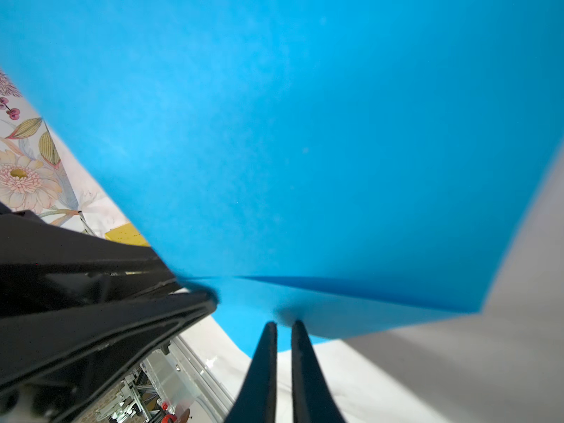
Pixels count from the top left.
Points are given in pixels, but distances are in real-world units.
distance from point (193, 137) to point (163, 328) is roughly nine centimetres
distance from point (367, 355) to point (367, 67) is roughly nine centimetres
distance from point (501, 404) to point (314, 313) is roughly five centimetres
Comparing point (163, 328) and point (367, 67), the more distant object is point (163, 328).
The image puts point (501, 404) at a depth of six centimetres.
